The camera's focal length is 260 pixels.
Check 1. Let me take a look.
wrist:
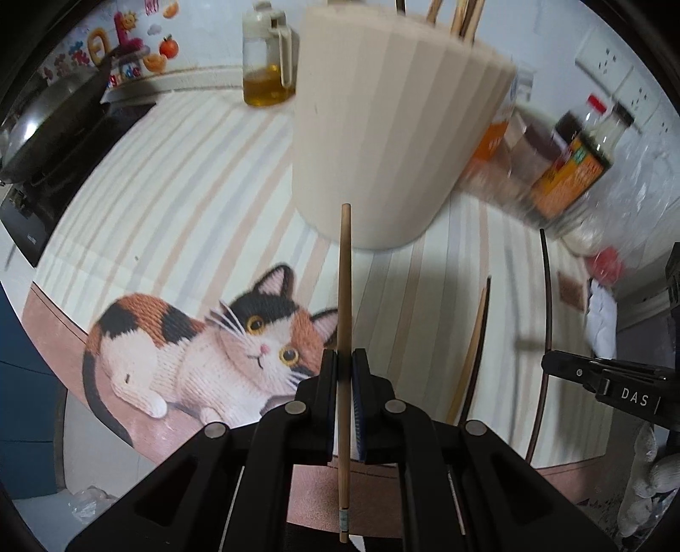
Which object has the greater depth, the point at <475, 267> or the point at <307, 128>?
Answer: The point at <475, 267>.
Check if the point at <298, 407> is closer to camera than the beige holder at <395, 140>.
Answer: Yep.
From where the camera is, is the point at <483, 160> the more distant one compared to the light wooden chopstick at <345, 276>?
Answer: Yep.
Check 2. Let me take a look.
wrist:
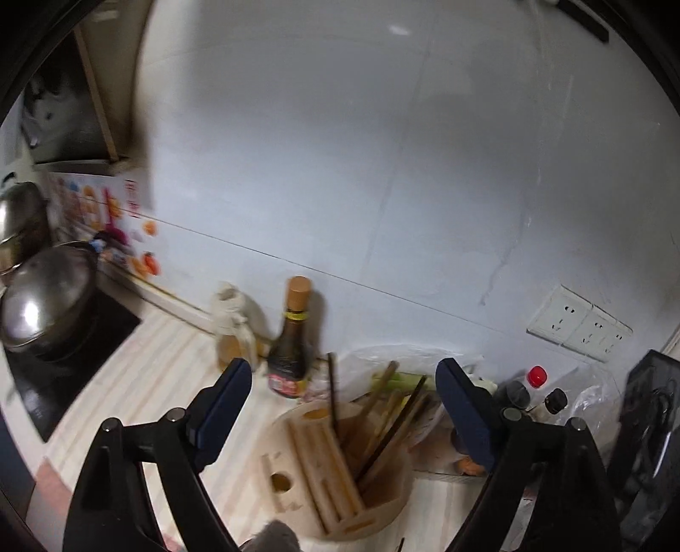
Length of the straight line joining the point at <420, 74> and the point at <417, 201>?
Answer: 144 mm.
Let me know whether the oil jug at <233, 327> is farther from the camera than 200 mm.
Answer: Yep.
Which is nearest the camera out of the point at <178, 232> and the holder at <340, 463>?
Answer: The holder at <340, 463>.
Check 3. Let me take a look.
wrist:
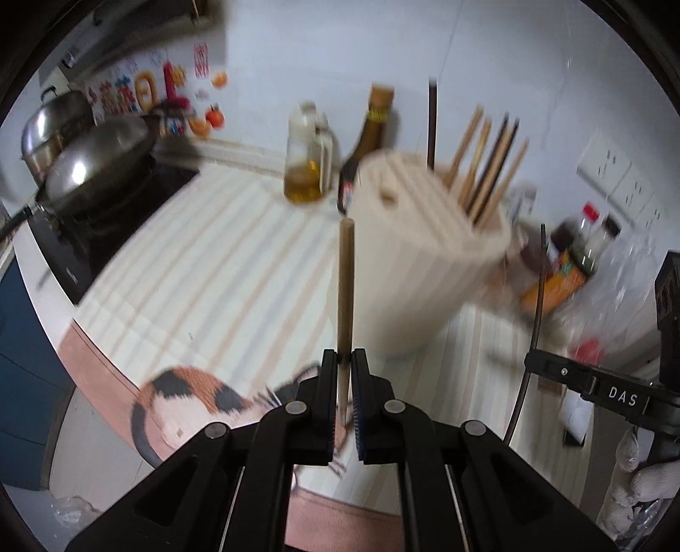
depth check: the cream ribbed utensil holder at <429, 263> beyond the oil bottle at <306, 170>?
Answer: Nope.
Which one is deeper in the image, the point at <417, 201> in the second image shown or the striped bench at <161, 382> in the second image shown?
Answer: The striped bench at <161, 382> in the second image shown.
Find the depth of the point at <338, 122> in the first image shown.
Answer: 133 mm.
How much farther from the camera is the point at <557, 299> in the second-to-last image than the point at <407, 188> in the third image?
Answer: 72 mm.
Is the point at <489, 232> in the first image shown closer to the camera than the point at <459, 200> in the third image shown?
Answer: Nope.
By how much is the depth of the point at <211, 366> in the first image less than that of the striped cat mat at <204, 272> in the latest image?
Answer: 160 mm.
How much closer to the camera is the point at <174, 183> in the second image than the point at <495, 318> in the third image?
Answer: 58 mm.
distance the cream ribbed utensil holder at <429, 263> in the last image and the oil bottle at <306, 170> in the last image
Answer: 323 mm.
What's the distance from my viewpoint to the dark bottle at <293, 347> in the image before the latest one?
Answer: 363 mm.
